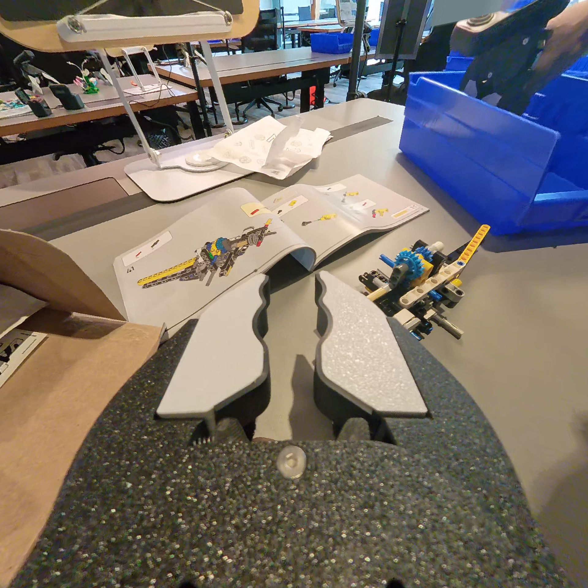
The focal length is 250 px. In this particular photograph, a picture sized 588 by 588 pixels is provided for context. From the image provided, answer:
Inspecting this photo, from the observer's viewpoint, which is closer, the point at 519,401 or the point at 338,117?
the point at 519,401

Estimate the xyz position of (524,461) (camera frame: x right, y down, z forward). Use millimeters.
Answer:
(133, 97, 142)

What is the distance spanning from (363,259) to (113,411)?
0.776 ft

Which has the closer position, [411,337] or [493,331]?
[411,337]

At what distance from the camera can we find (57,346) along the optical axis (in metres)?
0.190

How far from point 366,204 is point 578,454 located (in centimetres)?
28.4

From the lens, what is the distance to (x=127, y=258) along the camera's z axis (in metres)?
0.251

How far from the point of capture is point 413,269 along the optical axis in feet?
0.557

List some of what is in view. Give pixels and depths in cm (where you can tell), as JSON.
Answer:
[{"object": "open instruction booklet", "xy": [222, 245], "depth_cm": 23.1}, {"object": "grey table", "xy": [477, 397]}]

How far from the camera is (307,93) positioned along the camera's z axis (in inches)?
82.70

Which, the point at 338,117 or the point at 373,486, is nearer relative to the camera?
the point at 373,486

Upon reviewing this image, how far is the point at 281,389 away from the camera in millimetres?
170

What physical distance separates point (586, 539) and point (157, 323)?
0.285 metres

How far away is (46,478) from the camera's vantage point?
0.137 metres

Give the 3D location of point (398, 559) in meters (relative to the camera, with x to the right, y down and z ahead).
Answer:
(0.016, 0.041, 0.038)

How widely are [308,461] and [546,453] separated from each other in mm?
183

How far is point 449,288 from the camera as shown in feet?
0.617

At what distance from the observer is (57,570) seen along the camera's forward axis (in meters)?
0.038
